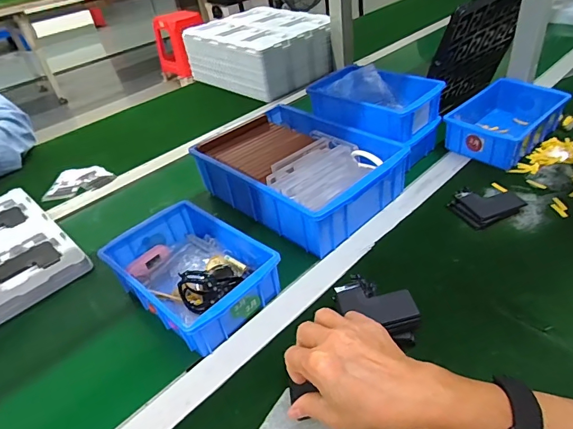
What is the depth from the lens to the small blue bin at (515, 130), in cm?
77.0
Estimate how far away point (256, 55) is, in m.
1.038
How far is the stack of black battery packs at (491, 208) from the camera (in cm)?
62.3
